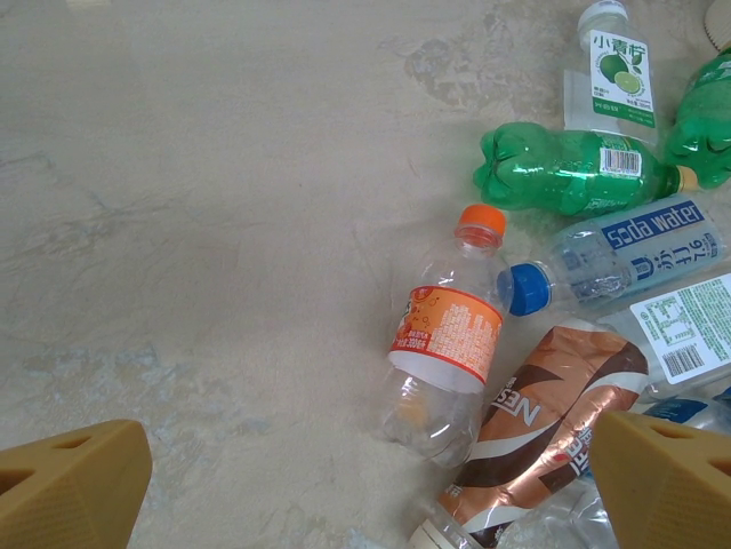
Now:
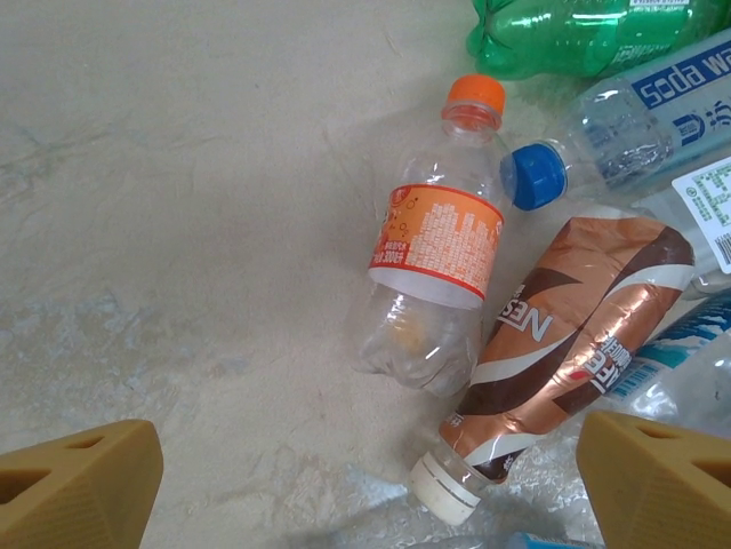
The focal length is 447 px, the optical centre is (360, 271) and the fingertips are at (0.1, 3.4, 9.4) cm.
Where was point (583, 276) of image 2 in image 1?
[564, 374]
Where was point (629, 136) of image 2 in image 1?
[600, 268]
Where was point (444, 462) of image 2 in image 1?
[443, 529]
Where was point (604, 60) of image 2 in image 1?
[579, 204]
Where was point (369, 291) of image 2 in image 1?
[386, 370]
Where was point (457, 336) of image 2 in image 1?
[463, 416]
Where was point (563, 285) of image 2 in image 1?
[549, 380]
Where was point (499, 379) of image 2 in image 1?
[494, 456]
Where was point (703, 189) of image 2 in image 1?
[652, 314]
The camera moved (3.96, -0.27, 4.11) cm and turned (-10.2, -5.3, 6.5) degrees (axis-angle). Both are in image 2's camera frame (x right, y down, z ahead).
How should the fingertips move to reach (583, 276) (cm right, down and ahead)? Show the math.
In image 1: (564, 374)
Lens distortion: small
Corrected for the turn = (564, 374) rotated by (10.2, 5.3, -6.5) degrees = (618, 269)
Shift in x = 618 - 583 = 35 px
Pixels from centre = 618 - 360 = 258 px
Depth = (focal length · move right - pixels from centre · move ahead) / shift = (447 · 3.96 - 258 · 4.11) / 35 = (1770.12 - 1060.38) / 35 = 709.74 / 35 = 20.3 cm
Right of the camera = (x - centre x) · depth / focal length = (583 - 360) · 20.3 / 447 = 10.1 cm
Down from the camera = (y - centre y) · depth / focal length = (276 - 271) · 20.3 / 447 = 0.2 cm
From the fingertips = (right, down, depth) - fingertips = (10.1, 0.2, 20.3) - (0.1, 3.4, 9.4) = (10.0, -3.2, 10.9) cm
If I closed now, would that point be between the fingertips? no
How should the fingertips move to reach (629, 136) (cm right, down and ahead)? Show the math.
In image 1: (600, 268)
Lens distortion: small
Corrected for the turn = (600, 268) rotated by (10.2, 5.3, -6.5) degrees = (656, 153)
Shift in x = 656 - 629 = 27 px
Pixels from centre = 656 - 360 = 296 px
Depth = (focal length · move right - pixels from centre · move ahead) / shift = (447 · 3.96 - 296 · 4.11) / 27 = (1770.12 - 1216.56) / 27 = 553.56 / 27 = 20.5 cm
Right of the camera = (x - centre x) · depth / focal length = (629 - 360) · 20.5 / 447 = 12.3 cm
Down from the camera = (y - centre y) · depth / focal length = (136 - 271) · 20.5 / 447 = -6.2 cm
From the fingertips = (right, down, depth) - fingertips = (12.3, -6.2, 20.5) - (0.1, 3.4, 9.4) = (12.2, -9.6, 11.1) cm
If I closed now, would that point be between the fingertips? no
